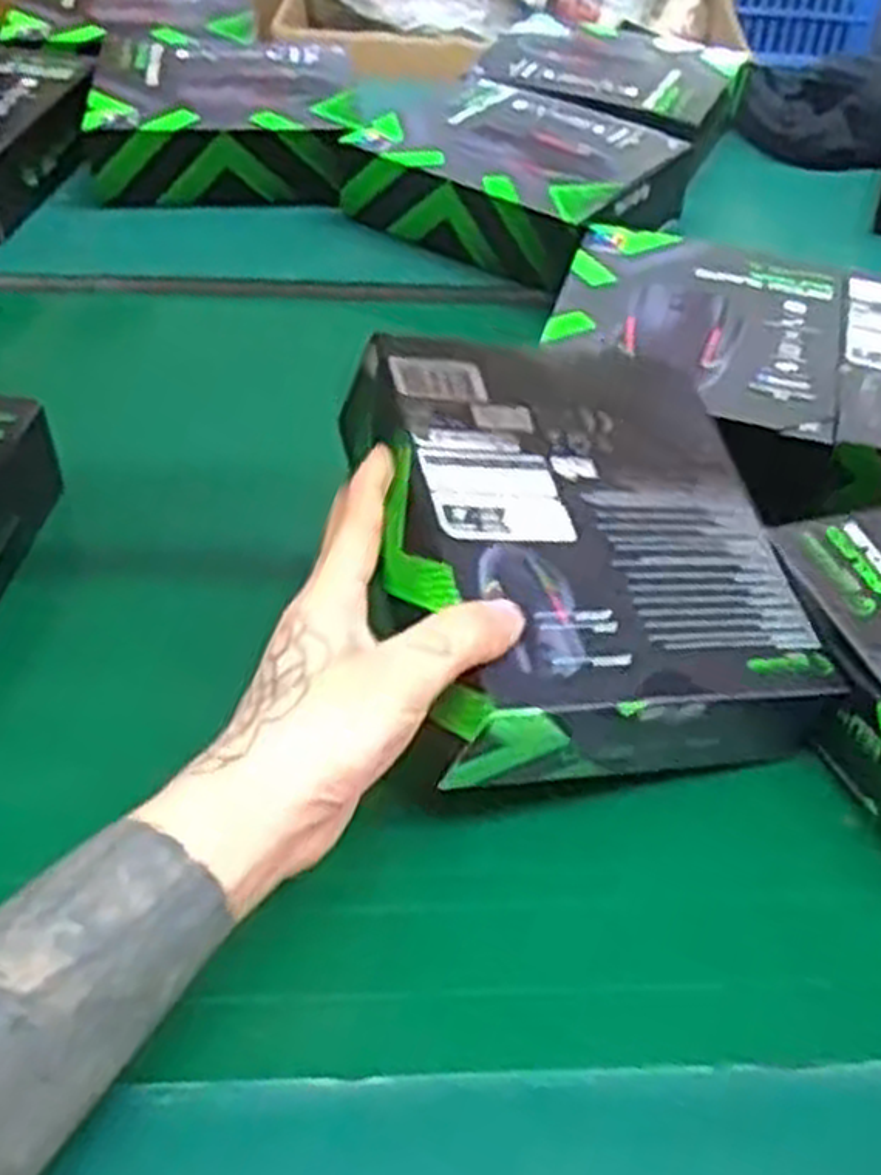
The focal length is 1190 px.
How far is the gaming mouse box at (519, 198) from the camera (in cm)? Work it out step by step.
Opposite edges: (351, 132), (657, 227)
Physical size ≈ 21.7 cm
Size in the image = √((657 − 351)² + (227 − 132)²) = 320 px
Depth = focal length × physical size / size in the image = 1190 × 21.7 / 320 = 80.7 cm
